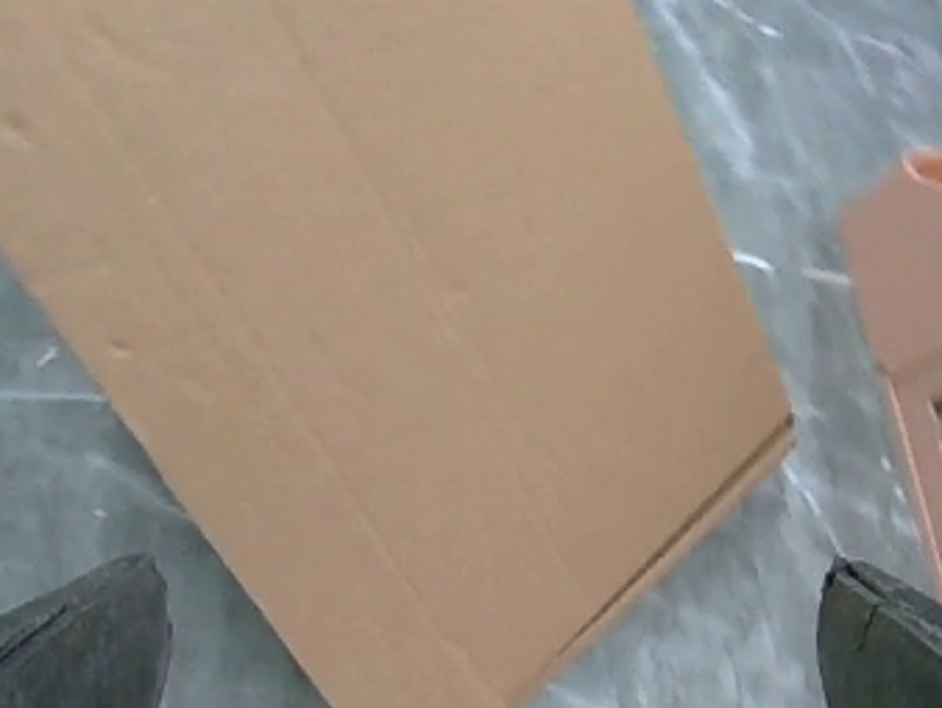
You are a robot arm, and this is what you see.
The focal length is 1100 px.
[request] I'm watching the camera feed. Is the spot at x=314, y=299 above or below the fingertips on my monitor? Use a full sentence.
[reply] In the photo, the spot at x=314, y=299 is above the fingertips.
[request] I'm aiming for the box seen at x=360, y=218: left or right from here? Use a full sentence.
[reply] To grasp the box seen at x=360, y=218, the jaws have to slide left.
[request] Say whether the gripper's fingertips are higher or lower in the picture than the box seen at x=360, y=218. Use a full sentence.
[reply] The gripper's fingertips are lower in the picture.
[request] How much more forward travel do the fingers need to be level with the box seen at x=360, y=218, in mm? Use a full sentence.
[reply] The approach depth from the fingertips to the box seen at x=360, y=218 is about 103 millimetres.
